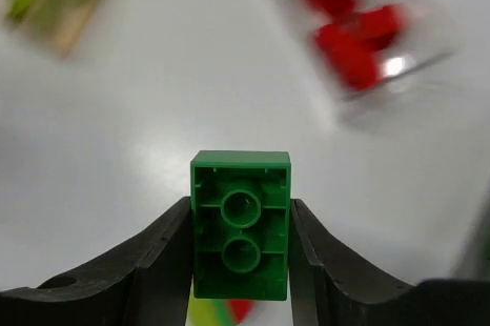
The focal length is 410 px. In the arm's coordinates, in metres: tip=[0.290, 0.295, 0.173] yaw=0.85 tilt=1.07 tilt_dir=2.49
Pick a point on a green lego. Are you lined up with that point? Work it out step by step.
Green lego: at (241, 238)
Spot straight below the gripper: (241, 208)
Error right in the picture ≈ 0.003 m
Error up in the picture ≈ -0.011 m
Picture right, in the arm's axes = (cos(yaw), sin(yaw)) = (cos(0.85), sin(0.85)) = (0.660, 0.751)
Picture up, in the arm's axes = (-sin(yaw), cos(yaw)) = (-0.751, 0.660)
Move = error right × picture right + error up × picture up = 0.003 × (0.660, 0.751) + (-0.011) × (-0.751, 0.660) = (0.010, -0.005) m
New position = tip + move = (0.290, 0.295) + (0.010, -0.005) = (0.300, 0.290) m
Distance to move = √(0.010² + (-0.005)²) = 0.011 m
Lined up (within 0.02 m)? 0.011 < 0.02, so yes
